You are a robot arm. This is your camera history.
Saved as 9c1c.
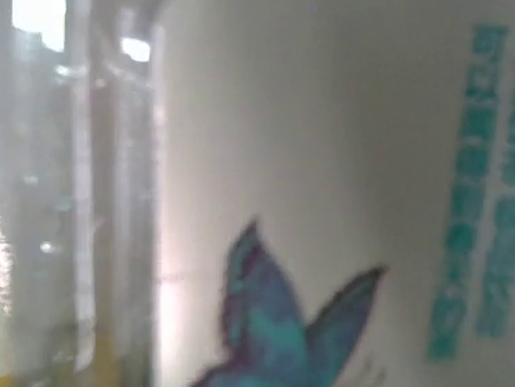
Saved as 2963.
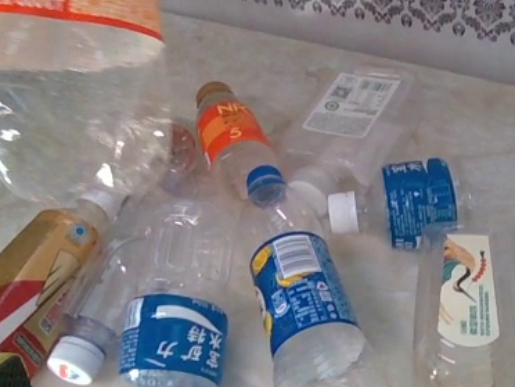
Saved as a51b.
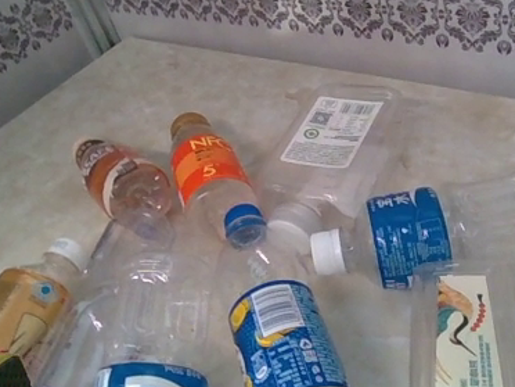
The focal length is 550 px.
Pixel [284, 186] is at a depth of 0.418 m.
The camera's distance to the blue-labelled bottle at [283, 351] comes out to 0.300 m.
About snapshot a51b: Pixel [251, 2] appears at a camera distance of 0.635 m.
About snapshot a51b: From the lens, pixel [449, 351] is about 0.274 m away.
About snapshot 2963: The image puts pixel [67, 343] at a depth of 0.365 m.
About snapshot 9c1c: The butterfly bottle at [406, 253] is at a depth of 0.073 m.
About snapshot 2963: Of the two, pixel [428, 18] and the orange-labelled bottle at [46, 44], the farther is pixel [428, 18].
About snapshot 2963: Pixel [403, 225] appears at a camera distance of 0.371 m.
